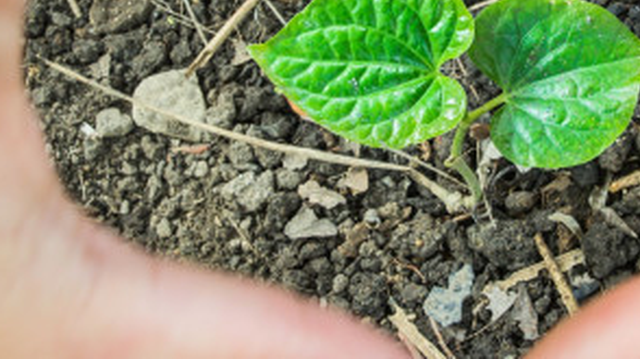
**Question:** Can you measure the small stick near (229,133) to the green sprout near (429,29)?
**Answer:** approximately 7 cm

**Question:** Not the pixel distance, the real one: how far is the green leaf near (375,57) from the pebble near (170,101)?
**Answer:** approximately 7 cm

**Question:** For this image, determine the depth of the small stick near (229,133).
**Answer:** approximately 35 cm

